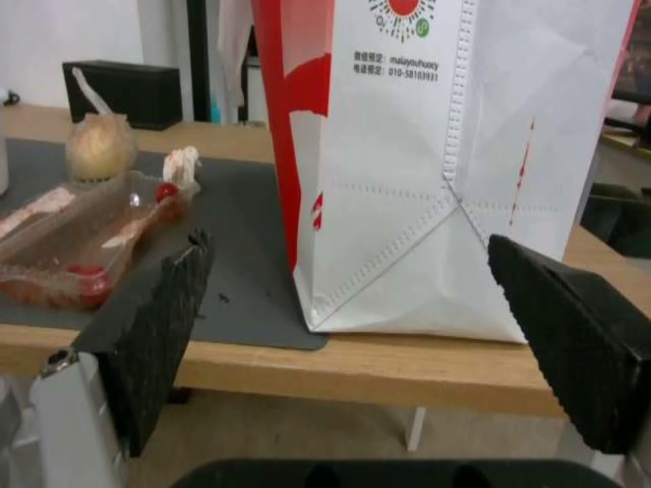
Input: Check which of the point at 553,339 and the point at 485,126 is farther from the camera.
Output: The point at 485,126.
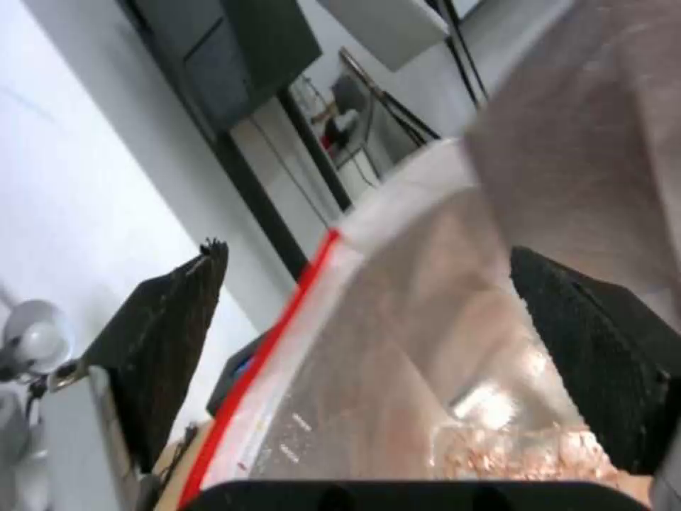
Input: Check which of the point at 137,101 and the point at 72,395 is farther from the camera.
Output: The point at 137,101.
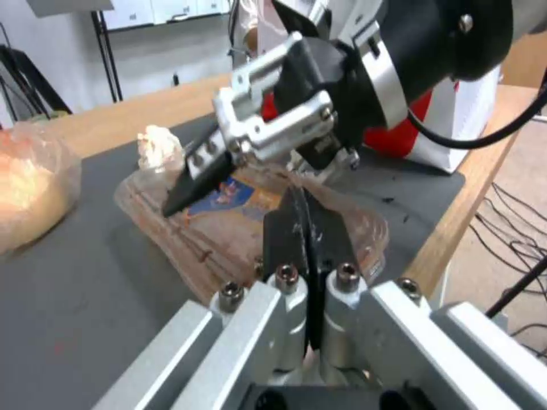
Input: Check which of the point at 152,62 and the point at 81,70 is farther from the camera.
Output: The point at 152,62.
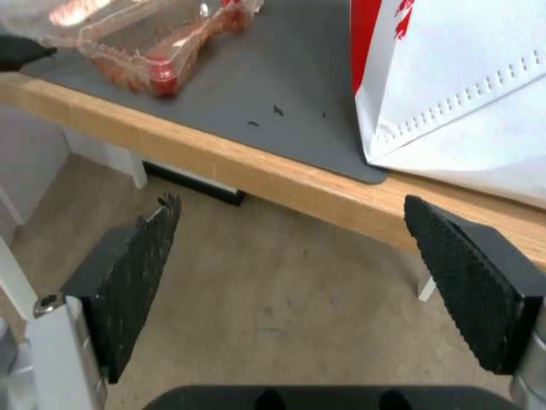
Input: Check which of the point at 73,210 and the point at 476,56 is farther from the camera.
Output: The point at 73,210.
